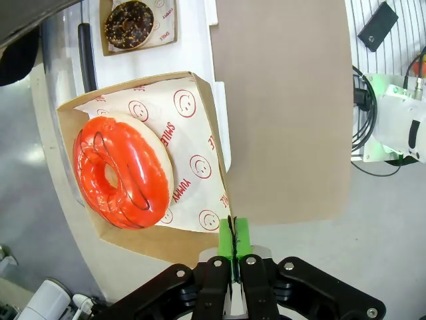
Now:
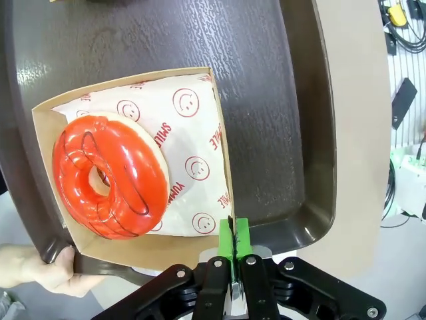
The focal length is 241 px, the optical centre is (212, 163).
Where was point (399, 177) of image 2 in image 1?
[381, 104]
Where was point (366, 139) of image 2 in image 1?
[314, 23]
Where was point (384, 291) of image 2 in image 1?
[381, 291]
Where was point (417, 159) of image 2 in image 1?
[404, 88]
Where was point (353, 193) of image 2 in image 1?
[305, 85]
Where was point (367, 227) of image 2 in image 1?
[333, 140]
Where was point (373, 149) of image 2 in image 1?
[325, 36]
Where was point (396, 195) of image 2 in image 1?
[378, 125]
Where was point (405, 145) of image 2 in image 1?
[389, 73]
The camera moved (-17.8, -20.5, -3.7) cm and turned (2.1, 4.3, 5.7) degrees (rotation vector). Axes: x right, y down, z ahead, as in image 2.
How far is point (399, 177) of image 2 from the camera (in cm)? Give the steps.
Match in image 1: (381, 104)
Lens distortion: too large to triangulate
Depth ≈ 55.3 cm
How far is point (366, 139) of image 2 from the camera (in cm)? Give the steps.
Match in image 1: (314, 23)
Lens distortion: too large to triangulate
Depth ≈ 41.4 cm
